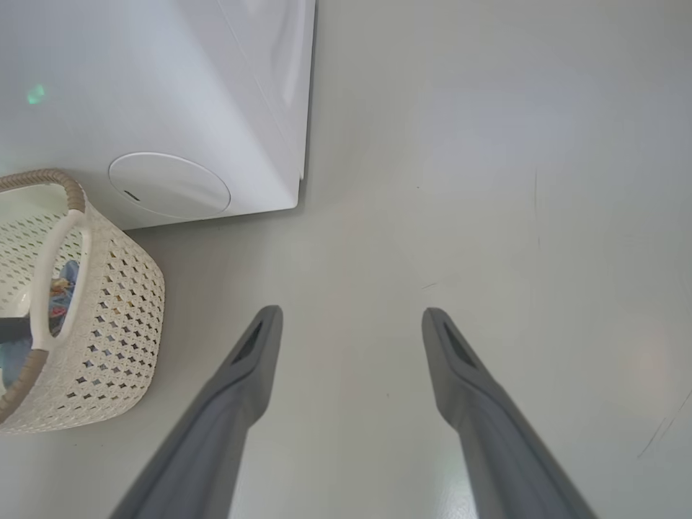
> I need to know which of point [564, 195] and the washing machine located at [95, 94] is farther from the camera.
point [564, 195]
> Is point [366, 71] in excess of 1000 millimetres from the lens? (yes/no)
no
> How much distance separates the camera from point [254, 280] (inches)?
about 14.2 inches
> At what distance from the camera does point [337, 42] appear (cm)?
about 47.3 centimetres
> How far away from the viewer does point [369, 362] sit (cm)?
about 30.6 centimetres
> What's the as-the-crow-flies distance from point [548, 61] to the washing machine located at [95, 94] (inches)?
about 17.3 inches
